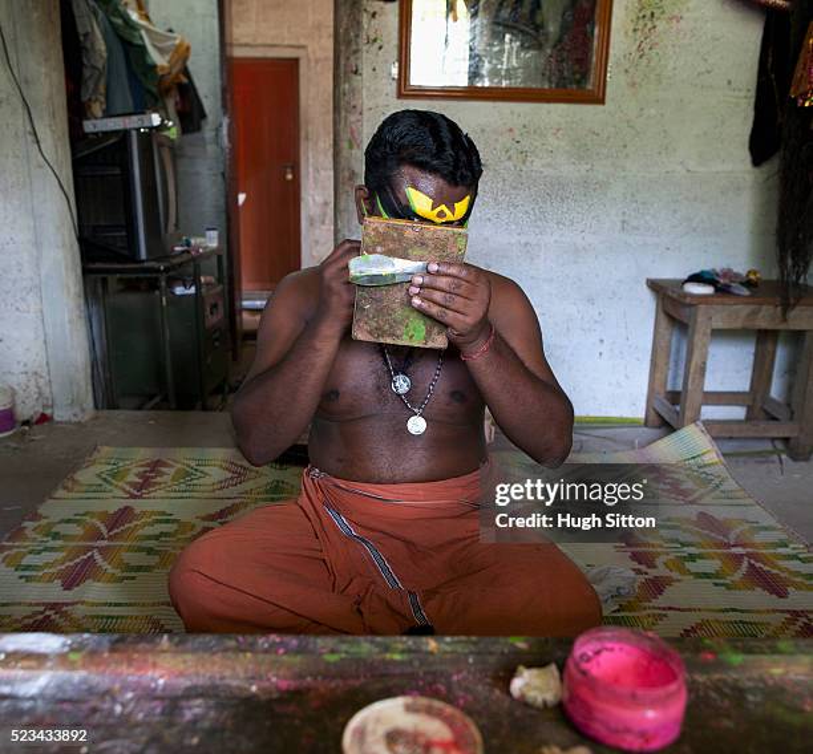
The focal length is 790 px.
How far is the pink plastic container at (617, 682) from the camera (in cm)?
93.4
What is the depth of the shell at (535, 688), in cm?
100.3
